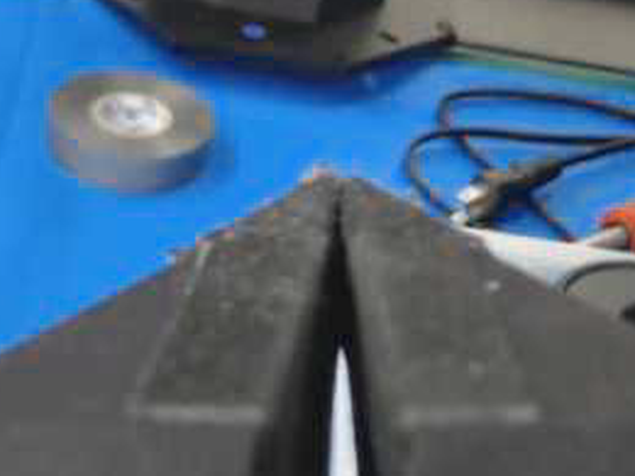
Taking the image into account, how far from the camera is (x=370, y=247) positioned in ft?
0.424

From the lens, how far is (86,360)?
0.109m

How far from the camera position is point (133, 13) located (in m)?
0.757

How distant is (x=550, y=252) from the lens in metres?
0.516

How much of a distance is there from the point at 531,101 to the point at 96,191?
0.227 metres

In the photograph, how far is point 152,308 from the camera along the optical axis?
0.390 feet

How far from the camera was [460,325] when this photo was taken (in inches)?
4.35

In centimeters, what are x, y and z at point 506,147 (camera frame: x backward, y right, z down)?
(-71.8, 8.6, -4.1)

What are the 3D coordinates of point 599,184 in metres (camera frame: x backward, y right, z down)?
(-0.699, 0.125, -0.024)

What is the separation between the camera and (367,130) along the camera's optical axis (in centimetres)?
70.5

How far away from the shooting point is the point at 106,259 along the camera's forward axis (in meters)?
0.601

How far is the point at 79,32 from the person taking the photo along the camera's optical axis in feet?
2.451

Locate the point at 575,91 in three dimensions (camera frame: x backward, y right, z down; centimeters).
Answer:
(-76.6, 12.5, -7.1)
